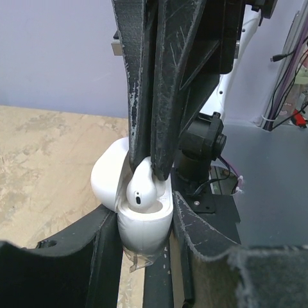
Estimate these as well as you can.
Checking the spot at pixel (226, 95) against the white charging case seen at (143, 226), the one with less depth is the white charging case seen at (143, 226).
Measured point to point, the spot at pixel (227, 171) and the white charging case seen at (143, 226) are 47.6 cm apart.
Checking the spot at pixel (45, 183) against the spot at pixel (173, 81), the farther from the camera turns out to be the spot at pixel (45, 183).
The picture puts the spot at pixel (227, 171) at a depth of 54.5 cm.
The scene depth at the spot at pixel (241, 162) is 58.1 cm.
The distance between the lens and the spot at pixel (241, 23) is 13.3 cm.
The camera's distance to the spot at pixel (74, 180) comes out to 48.9 cm.
